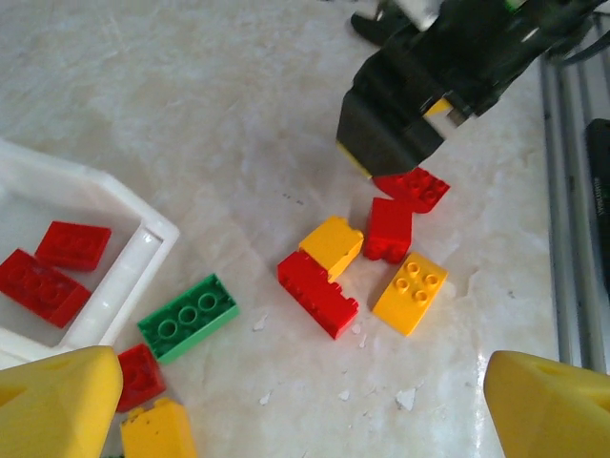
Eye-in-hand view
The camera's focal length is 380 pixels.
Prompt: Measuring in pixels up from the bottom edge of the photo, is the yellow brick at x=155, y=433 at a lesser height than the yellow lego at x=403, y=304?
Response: Yes

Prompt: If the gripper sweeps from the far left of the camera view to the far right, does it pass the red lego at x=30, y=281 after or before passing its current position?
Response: Before

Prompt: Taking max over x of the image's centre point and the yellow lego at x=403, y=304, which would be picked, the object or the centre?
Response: The object

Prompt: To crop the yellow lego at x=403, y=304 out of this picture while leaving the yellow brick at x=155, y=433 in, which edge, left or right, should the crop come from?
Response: Right

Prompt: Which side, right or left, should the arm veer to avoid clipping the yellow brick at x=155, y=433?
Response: Right

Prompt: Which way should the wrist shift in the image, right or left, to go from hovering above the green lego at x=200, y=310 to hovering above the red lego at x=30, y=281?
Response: Left

